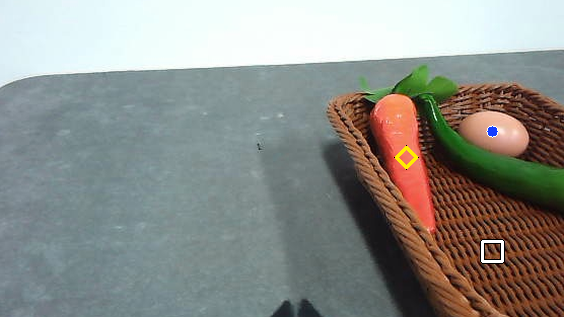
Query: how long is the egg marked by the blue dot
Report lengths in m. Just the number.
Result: 0.058
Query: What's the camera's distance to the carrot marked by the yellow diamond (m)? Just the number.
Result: 0.350
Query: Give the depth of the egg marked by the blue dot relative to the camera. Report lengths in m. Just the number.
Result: 0.400
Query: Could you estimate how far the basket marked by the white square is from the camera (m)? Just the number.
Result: 0.314
